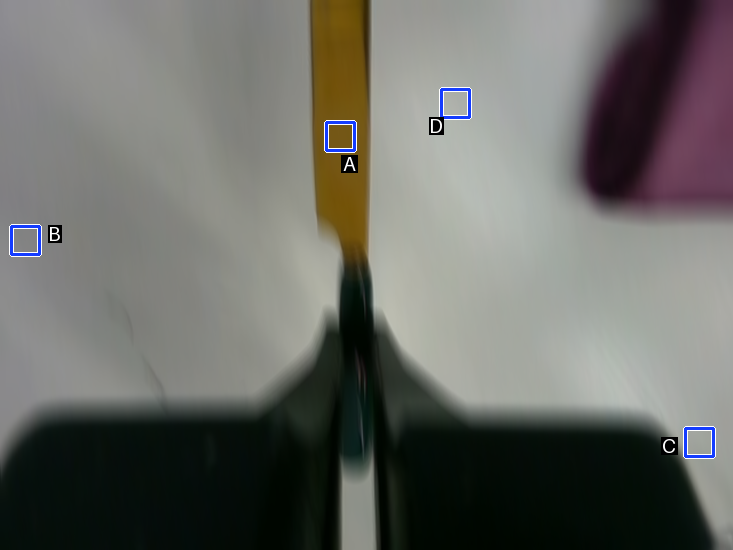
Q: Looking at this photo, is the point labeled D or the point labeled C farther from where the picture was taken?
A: The point labeled C is deeper.
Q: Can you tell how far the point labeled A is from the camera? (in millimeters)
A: 120 mm from the camera.
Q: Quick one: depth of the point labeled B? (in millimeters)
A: It's 208 mm away.
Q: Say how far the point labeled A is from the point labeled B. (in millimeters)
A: They're about 177 mm apart.
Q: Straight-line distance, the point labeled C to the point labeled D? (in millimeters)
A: Approximately 252 mm.
